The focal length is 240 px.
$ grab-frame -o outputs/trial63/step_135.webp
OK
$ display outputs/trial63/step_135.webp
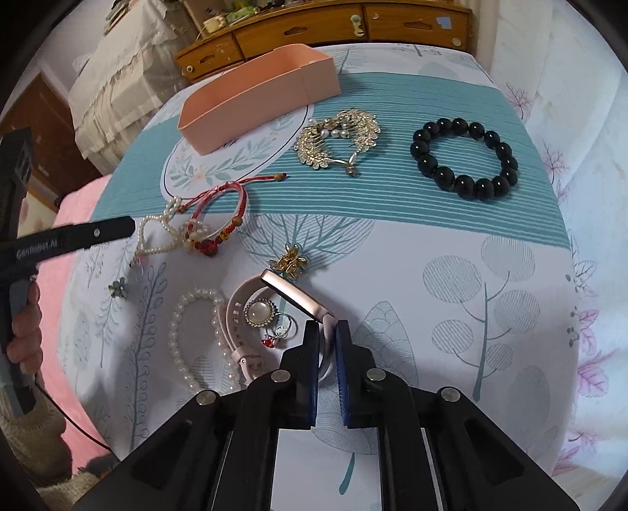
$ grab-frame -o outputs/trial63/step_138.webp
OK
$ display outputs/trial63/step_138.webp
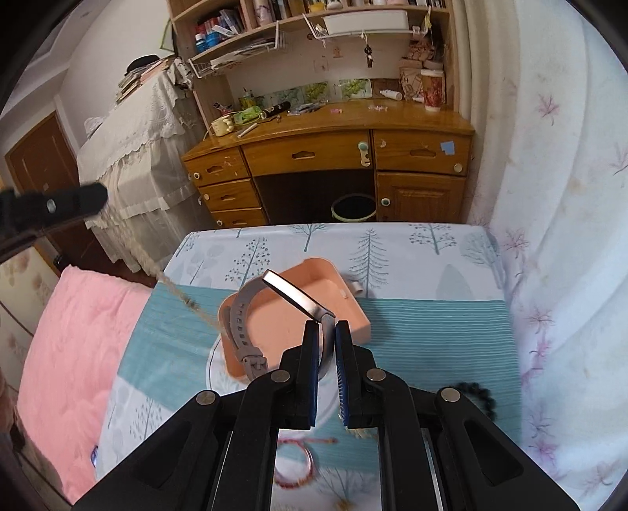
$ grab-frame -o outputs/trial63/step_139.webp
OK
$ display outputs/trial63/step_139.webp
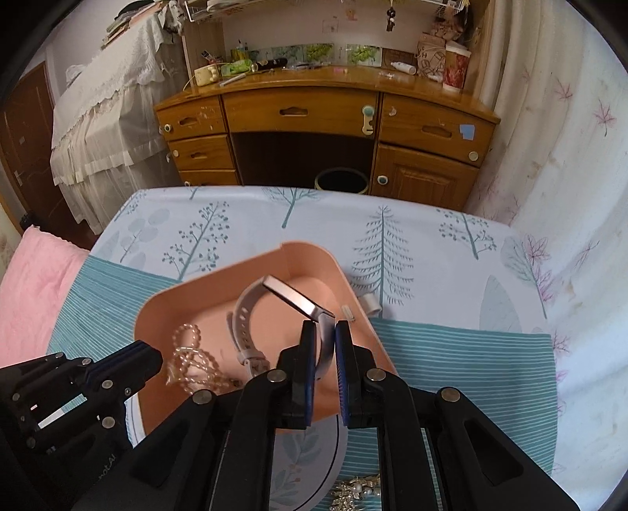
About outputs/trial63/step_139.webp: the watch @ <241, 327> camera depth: 13.6cm
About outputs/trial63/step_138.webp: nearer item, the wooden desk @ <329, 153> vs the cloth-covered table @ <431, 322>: the cloth-covered table
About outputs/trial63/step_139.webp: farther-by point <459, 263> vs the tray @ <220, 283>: 4.7cm
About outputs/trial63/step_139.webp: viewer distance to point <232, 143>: 72.4cm
